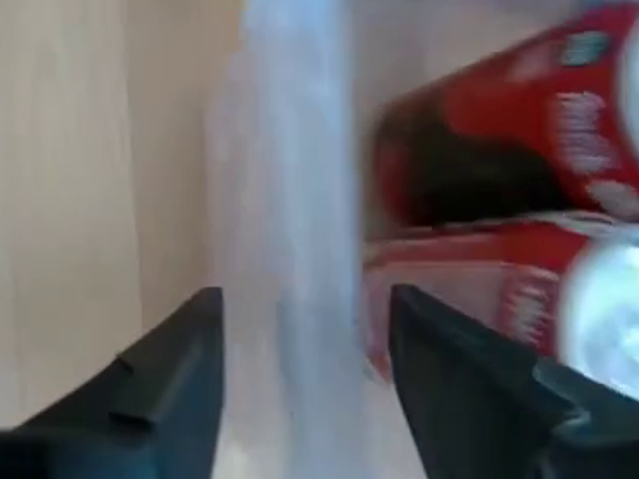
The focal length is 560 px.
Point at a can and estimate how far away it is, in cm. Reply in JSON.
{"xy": [634, 102], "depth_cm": 14.3}
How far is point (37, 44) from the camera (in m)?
0.216
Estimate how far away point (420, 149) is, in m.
0.217
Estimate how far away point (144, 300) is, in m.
0.223
